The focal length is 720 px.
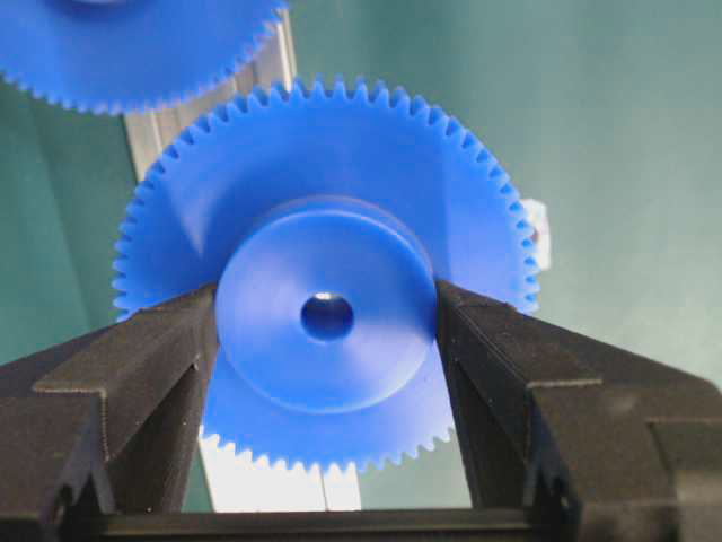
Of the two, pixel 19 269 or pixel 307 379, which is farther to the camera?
pixel 19 269

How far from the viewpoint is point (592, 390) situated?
0.305 feet

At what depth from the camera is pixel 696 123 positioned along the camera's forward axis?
0.907 ft

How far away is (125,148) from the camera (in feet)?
0.942

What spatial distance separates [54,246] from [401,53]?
0.163 metres

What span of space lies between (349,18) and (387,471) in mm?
199

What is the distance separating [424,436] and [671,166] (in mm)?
173

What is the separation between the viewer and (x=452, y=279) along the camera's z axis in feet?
0.546

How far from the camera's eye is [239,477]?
0.313 meters

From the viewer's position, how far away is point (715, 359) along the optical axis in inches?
12.20

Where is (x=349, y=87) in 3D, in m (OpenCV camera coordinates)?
(0.001, -0.069, 0.278)

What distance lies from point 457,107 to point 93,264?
164mm

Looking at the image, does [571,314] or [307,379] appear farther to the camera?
[571,314]

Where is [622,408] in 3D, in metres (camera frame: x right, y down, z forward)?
(0.034, 0.018, 0.089)

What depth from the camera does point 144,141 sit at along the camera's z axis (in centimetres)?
25.9

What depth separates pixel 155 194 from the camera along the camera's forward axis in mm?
157

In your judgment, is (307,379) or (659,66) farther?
(659,66)

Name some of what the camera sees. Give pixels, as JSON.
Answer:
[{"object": "small gear", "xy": [328, 226]}]
